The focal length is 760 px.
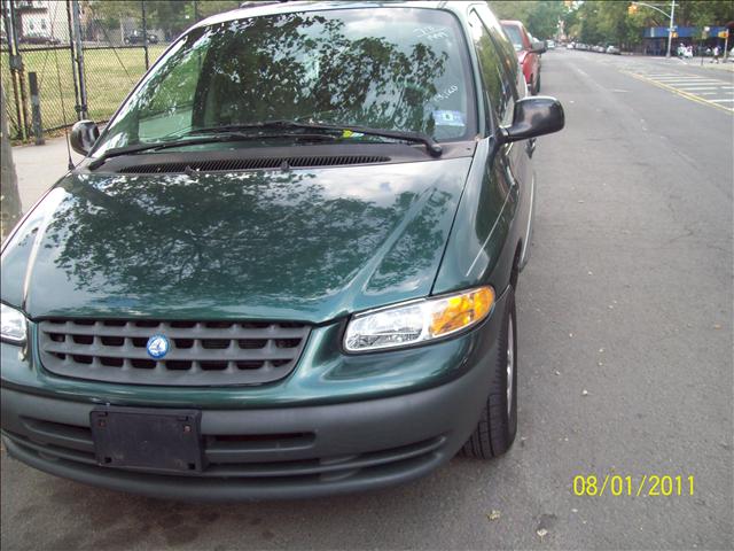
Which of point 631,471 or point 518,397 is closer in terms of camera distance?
point 631,471

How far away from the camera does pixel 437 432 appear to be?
2.50 metres

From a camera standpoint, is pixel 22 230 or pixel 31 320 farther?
pixel 22 230

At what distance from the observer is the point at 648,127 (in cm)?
1369

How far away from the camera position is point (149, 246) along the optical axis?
2812 millimetres

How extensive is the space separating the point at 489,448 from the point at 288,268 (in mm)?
1174

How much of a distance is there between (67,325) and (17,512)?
101 centimetres

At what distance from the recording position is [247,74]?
157 inches

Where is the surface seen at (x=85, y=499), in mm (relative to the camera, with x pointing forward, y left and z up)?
(3121, 1156, -921)

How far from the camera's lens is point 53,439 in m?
2.59

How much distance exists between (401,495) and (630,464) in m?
0.99

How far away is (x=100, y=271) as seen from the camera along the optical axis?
2727 mm

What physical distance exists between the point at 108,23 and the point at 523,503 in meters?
13.1

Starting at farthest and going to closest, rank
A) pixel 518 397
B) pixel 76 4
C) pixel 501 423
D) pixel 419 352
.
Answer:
pixel 76 4, pixel 518 397, pixel 501 423, pixel 419 352

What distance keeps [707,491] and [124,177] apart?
2.78 meters

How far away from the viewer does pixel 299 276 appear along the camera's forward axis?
257cm

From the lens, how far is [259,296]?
2.49 m

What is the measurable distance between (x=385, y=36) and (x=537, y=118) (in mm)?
894

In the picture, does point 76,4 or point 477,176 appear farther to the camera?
point 76,4

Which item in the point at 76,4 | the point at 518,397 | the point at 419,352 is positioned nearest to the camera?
the point at 419,352

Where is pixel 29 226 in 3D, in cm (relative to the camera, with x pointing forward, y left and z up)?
(314, 140, 20)

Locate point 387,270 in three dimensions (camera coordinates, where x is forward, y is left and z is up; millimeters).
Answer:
(2596, -69, 18)

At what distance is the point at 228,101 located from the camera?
3.94 m
